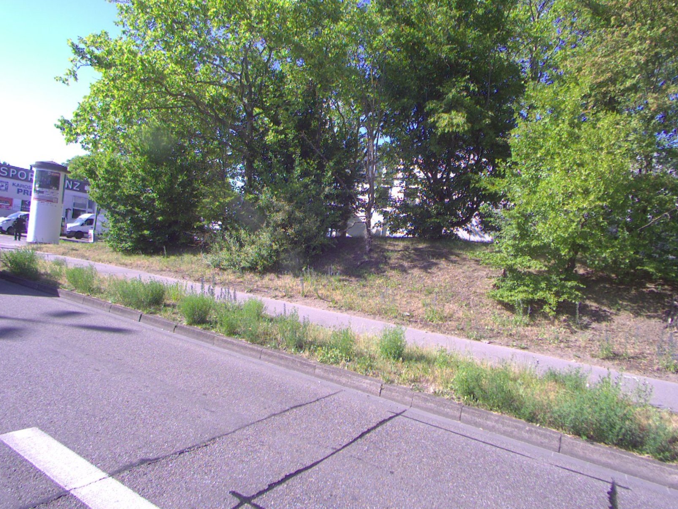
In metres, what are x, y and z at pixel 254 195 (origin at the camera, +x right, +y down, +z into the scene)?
(-3.39, -2.27, 16.82)

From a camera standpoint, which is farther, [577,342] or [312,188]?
[312,188]

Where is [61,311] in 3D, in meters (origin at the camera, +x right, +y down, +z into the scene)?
(-5.21, 1.03, 7.83)

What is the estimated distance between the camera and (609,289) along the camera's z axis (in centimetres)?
1037

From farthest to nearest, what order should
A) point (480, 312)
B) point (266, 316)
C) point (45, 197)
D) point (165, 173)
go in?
1. point (45, 197)
2. point (165, 173)
3. point (480, 312)
4. point (266, 316)

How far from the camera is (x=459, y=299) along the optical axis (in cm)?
1082

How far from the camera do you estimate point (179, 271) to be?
14511 millimetres

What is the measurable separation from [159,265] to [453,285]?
400 inches

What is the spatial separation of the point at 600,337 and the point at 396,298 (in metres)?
4.68

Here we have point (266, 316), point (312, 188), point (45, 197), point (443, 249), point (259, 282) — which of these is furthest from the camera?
point (45, 197)

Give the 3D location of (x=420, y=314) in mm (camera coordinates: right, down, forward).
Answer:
(1973, 1414, 10108)

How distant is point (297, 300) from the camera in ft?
37.3

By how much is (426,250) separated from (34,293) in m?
11.1

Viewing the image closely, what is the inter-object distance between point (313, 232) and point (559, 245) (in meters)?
7.15

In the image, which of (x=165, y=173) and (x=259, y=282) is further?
(x=165, y=173)

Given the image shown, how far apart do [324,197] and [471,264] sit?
5.76m

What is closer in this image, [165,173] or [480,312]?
[480,312]

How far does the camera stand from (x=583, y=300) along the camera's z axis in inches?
359

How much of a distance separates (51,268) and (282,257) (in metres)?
6.65

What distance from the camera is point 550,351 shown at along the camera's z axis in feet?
26.7

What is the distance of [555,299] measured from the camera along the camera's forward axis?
9059mm

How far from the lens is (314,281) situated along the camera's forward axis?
12.7 m

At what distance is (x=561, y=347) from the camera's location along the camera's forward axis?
8223 millimetres
